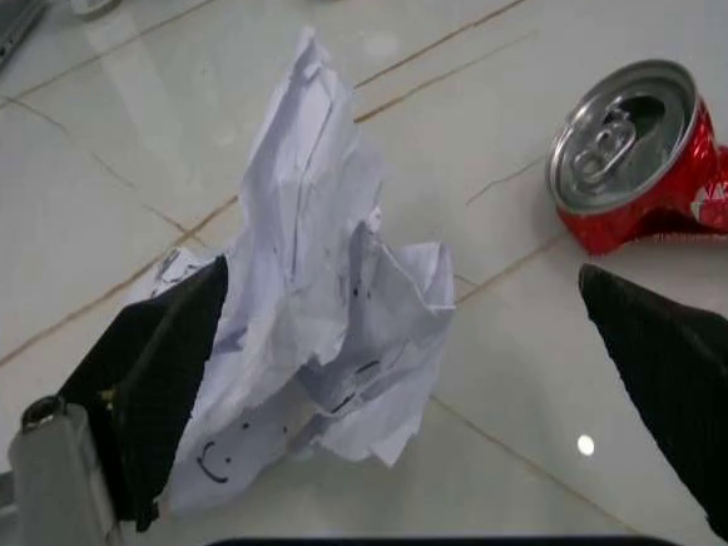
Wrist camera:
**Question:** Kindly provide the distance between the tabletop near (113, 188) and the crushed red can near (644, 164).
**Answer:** 30.0 cm

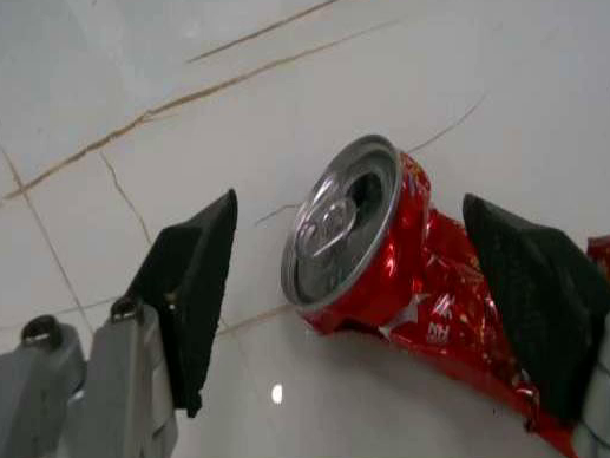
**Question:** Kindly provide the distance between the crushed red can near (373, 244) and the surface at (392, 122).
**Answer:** 9.0 cm

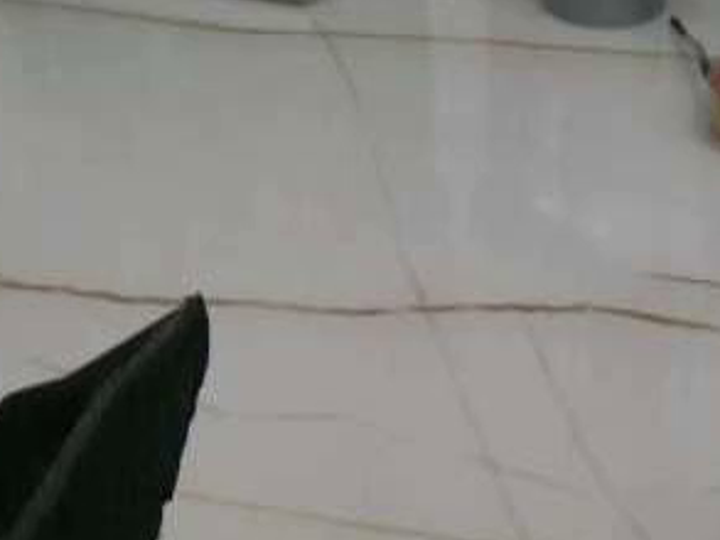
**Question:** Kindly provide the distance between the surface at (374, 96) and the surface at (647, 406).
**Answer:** 29.4 cm

